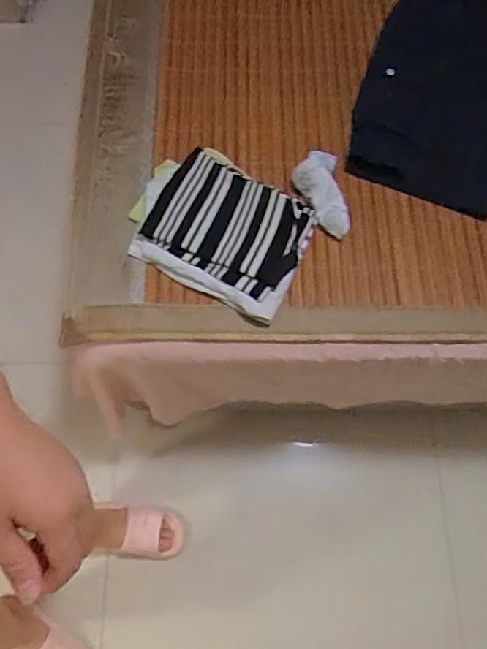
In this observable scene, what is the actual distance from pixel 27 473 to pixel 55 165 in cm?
120.3

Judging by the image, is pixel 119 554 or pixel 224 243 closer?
pixel 224 243

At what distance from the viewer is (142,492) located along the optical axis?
1.291 m

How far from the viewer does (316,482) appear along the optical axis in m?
1.353

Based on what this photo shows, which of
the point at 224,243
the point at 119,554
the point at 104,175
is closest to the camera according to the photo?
the point at 224,243

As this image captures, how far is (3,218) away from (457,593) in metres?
1.537

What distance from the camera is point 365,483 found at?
1356 millimetres

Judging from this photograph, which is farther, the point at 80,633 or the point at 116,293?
the point at 80,633

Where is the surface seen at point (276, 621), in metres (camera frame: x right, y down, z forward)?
(0.075, 0.681, 1.219)

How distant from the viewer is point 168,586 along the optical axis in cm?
122.0

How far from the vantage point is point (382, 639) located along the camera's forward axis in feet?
3.976

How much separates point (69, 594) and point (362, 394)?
30.31 inches

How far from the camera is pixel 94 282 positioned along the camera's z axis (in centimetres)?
101.2

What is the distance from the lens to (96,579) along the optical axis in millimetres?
1191

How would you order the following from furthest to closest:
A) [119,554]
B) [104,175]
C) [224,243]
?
[119,554]
[104,175]
[224,243]

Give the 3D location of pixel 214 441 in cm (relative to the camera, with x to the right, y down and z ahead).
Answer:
(-7.4, 29.9, 135.6)

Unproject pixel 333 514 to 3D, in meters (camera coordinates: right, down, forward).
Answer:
(0.226, 0.476, 1.334)

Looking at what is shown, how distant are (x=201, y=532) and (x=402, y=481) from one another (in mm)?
520

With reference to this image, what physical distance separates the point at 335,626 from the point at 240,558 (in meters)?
0.261

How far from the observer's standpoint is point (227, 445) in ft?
4.442

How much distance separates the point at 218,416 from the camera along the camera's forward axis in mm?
1365

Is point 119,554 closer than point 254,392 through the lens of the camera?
No

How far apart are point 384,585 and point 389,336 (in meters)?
0.716
